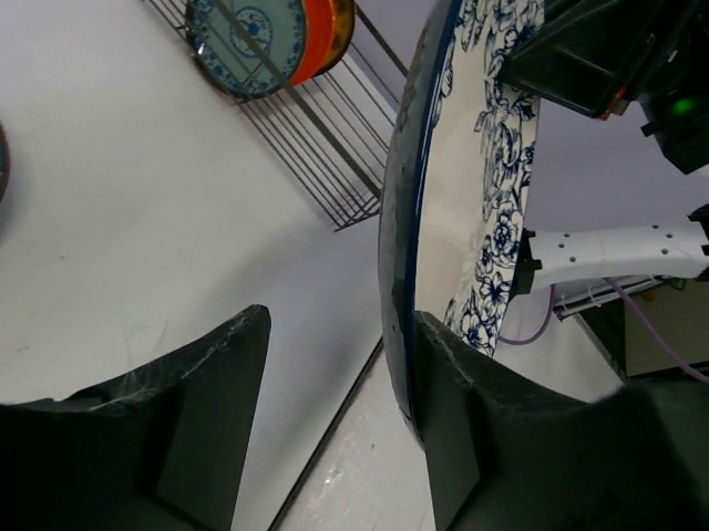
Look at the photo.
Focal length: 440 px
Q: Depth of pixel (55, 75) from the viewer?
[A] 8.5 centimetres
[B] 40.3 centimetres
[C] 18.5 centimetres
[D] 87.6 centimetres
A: [B]
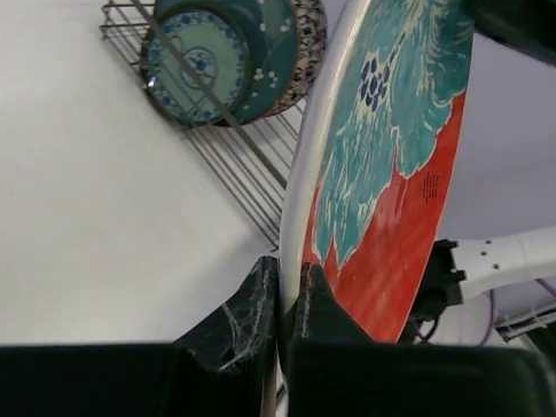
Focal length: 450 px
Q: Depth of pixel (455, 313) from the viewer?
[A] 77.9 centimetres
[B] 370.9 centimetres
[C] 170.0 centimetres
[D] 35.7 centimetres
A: [A]
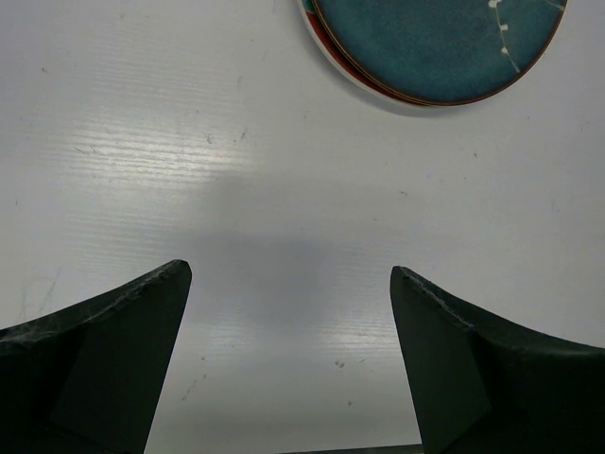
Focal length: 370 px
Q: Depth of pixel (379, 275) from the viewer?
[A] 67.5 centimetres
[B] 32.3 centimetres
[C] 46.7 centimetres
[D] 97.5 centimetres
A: [B]
